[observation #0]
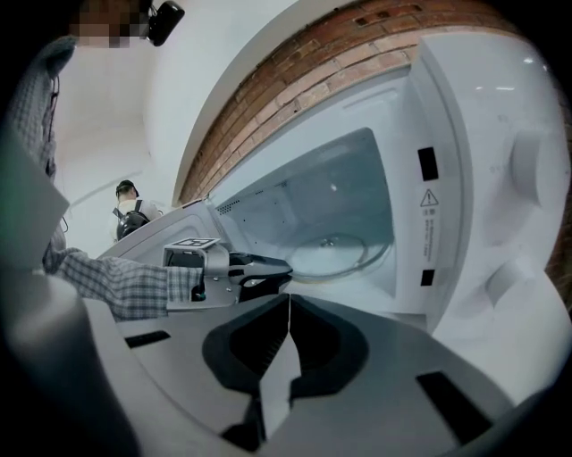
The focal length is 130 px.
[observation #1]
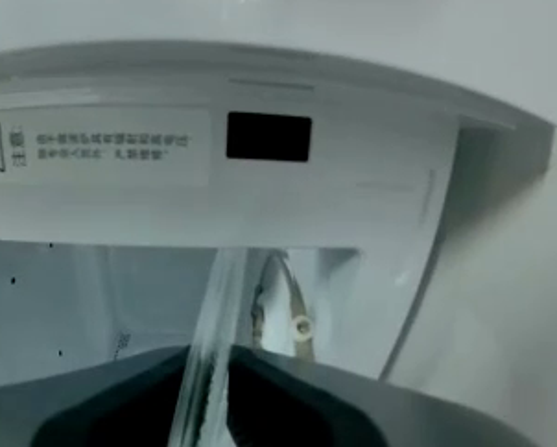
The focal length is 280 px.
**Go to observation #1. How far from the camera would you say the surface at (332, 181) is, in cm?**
Maybe 7.9cm.

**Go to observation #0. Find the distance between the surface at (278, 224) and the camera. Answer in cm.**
41.5cm or so.

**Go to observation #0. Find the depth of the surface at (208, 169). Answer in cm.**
Estimated at 83.9cm.

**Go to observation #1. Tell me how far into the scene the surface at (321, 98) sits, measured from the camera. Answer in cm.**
The camera is 6.7cm from the surface at (321, 98).

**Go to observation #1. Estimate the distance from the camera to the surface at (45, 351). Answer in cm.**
Maybe 17.8cm.

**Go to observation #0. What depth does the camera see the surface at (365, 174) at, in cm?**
It's roughly 28.2cm from the lens.

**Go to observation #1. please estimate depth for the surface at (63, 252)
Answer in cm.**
21.5cm.

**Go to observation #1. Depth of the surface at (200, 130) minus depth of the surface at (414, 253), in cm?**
About -4.3cm.

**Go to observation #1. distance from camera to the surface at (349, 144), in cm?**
Depth: 7.5cm.

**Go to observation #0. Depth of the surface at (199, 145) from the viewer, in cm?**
I'd estimate 69.8cm.

